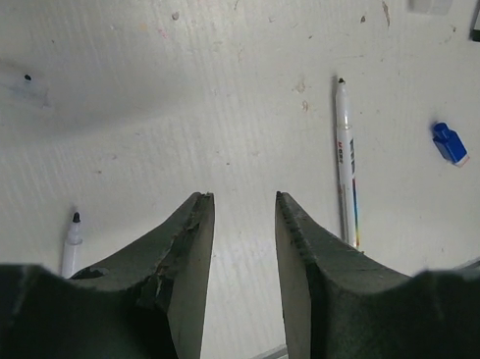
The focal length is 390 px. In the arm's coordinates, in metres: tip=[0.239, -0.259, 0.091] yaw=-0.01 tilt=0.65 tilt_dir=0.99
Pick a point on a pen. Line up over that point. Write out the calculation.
Pen: at (344, 125)
Where the gripper would land: (193, 142)
Error right in the image ≈ 0.095 m
Error up in the image ≈ 0.003 m
Image right, in the arm's axes = (cos(yaw), sin(yaw)) = (cos(-0.01), sin(-0.01)) = (1.000, -0.010)
Image up, in the arm's axes = (-sin(yaw), cos(yaw)) = (0.010, 1.000)
Move = error right * image right + error up * image up = 0.095 * (1.000, -0.010) + 0.003 * (0.010, 1.000) = (0.095, 0.002) m
Goal = tip + move = (0.239, -0.259) + (0.095, 0.002) = (0.334, -0.257) m
Length of the move = sqrt(0.095^2 + 0.002^2) = 0.095 m
Lined up before moving (within 0.02 m)? 0.095 >= 0.02, so no
